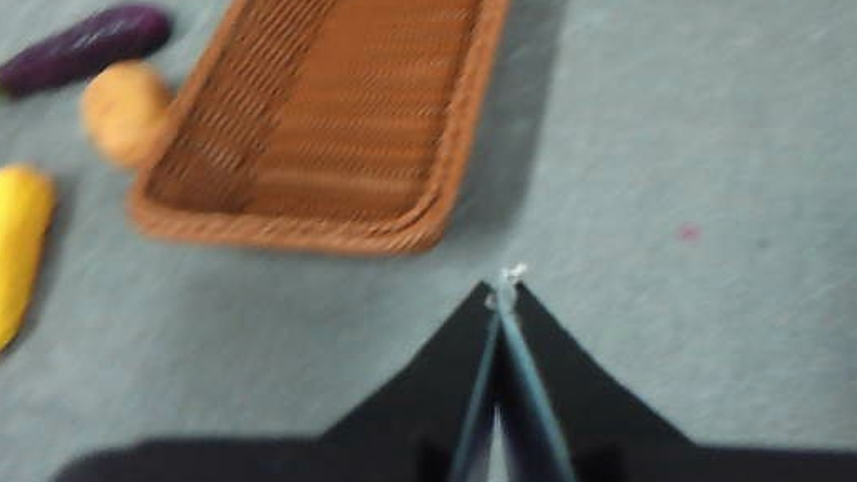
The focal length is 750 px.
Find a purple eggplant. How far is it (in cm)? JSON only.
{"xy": [128, 30], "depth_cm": 56.8}
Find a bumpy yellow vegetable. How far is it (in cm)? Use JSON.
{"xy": [10, 208], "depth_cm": 47.7}
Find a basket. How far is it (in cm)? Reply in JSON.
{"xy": [321, 130], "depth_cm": 49.0}
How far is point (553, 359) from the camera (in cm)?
9.8
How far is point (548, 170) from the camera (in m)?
0.431
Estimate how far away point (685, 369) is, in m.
0.350
